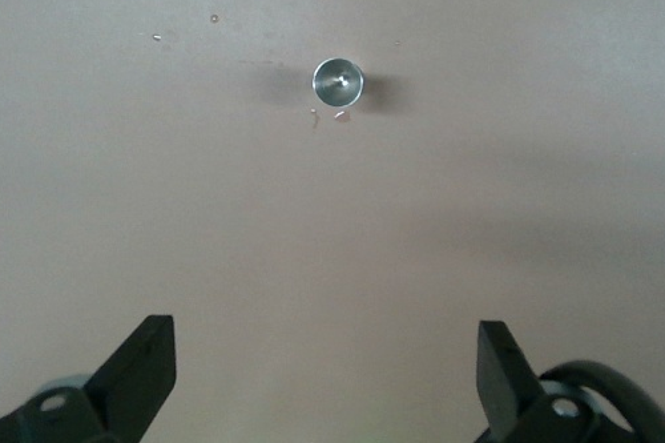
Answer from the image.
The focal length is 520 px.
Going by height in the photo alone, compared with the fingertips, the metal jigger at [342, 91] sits higher.
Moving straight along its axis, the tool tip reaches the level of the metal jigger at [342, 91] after 401 mm.
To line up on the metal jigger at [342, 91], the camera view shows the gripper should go up.
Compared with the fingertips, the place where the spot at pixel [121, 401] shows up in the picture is lower.
